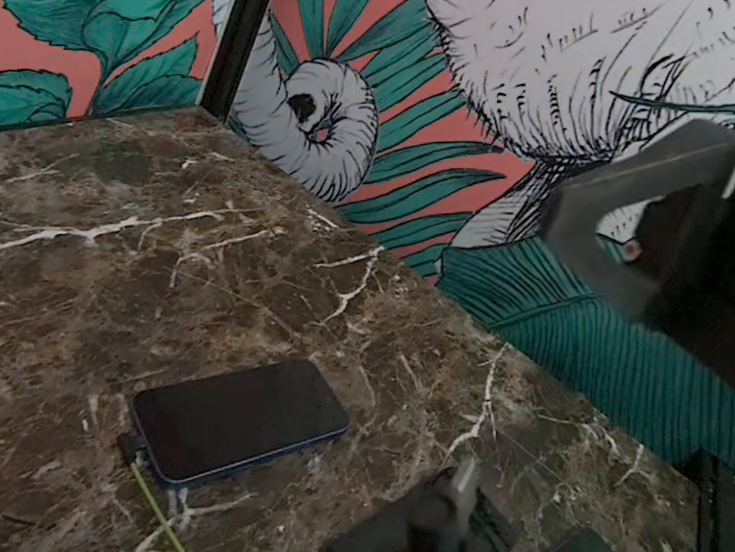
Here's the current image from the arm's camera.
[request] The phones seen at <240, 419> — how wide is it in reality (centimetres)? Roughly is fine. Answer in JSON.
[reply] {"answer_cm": 7}
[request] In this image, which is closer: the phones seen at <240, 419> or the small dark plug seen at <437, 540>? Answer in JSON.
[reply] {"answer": "small dark plug"}
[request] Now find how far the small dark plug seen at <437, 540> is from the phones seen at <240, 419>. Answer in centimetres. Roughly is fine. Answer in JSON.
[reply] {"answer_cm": 40}
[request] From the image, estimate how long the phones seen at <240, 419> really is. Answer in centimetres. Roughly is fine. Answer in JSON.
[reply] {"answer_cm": 14}
